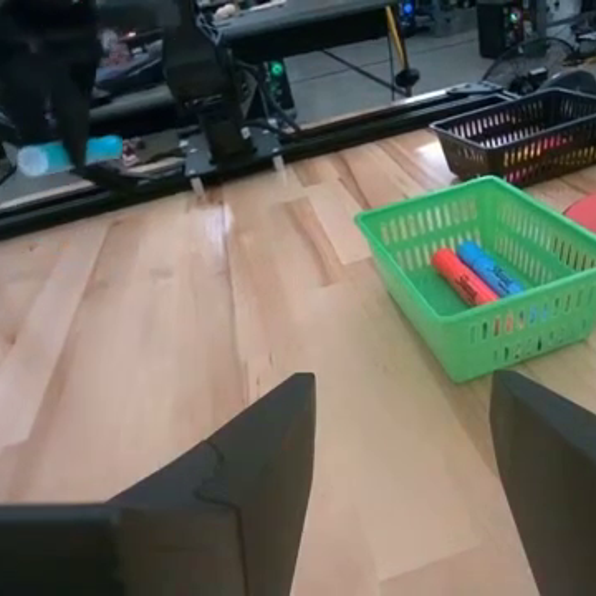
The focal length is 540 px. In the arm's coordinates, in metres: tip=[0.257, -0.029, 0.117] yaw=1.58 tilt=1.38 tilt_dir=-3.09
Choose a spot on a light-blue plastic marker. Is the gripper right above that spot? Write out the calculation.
Light-blue plastic marker: pixel (42, 158)
Going straight down, the gripper lands: below the image
Gap right in the image ≈ -0.219 m
Gap up in the image ≈ 0.258 m
Image right, in the arm's axes = (cos(yaw), sin(yaw)) = (cos(1.58), sin(1.58)) = (-0.009, 1.000)
Image up, in the arm's axes = (-sin(yaw), cos(yaw)) = (-1.000, -0.009)
Move = gap right × image right + gap up × image up = -0.219 × (-0.009, 1.000) + 0.258 × (-1.000, -0.009) = (-0.256, -0.221) m
Goal = tip + move = (0.257, -0.029) + (-0.256, -0.221) = (0.001, -0.250) m
Distance to move = √((-0.256)² + (-0.221)²) = 0.338 m
Lined up (within 0.02 m)? 0.338 ≥ 0.02, so no
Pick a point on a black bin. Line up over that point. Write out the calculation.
Black bin: pixel (528, 139)
Going straight down, the gripper lands: below the image
Gap right in the image ≈ 0.131 m
Gap up in the image ≈ 0.405 m
Image right, in the arm's axes = (cos(yaw), sin(yaw)) = (cos(1.58), sin(1.58)) = (-0.009, 1.000)
Image up, in the arm's axes = (-sin(yaw), cos(yaw)) = (-1.000, -0.009)
Move = gap right × image right + gap up × image up = 0.131 × (-0.009, 1.000) + 0.405 × (-1.000, -0.009) = (-0.406, 0.127) m
Goal = tip + move = (0.257, -0.029) + (-0.406, 0.127) = (-0.149, 0.098) m
Distance to move = √((-0.406)² + 0.127²) = 0.425 m
Lined up before the move (within 0.02 m)? 0.425 ≥ 0.02, so no
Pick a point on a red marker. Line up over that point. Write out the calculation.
Red marker: pixel (472, 290)
Going straight down, the gripper lands: below the image
Gap right in the image ≈ 0.044 m
Gap up in the image ≈ 0.218 m
Image right, in the arm's axes = (cos(yaw), sin(yaw)) = (cos(1.58), sin(1.58)) = (-0.009, 1.000)
Image up, in the arm's axes = (-sin(yaw), cos(yaw)) = (-1.000, -0.009)
Move = gap right × image right + gap up × image up = 0.044 × (-0.009, 1.000) + 0.218 × (-1.000, -0.009) = (-0.218, 0.042) m
Goal = tip + move = (0.257, -0.029) + (-0.218, 0.042) = (0.039, 0.013) m
Distance to move = √((-0.218)² + 0.042²) = 0.222 m
Lined up before the move (within 0.02 m)? 0.222 ≥ 0.02, so no
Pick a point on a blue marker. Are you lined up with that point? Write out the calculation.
Blue marker: pixel (472, 255)
Going straight down, the gripper lands: below the image
Gap right in the image ≈ 0.052 m
Gap up in the image ≈ 0.263 m
Image right, in the arm's axes = (cos(yaw), sin(yaw)) = (cos(1.58), sin(1.58)) = (-0.009, 1.000)
Image up, in the arm's axes = (-sin(yaw), cos(yaw)) = (-1.000, -0.009)
Move = gap right × image right + gap up × image up = 0.052 × (-0.009, 1.000) + 0.263 × (-1.000, -0.009) = (-0.263, 0.050) m
Goal = tip + move = (0.257, -0.029) + (-0.263, 0.050) = (-0.006, 0.021) m
Distance to move = √((-0.263)² + 0.050²) = 0.268 m
Lined up (within 0.02 m)? 0.268 ≥ 0.02, so no
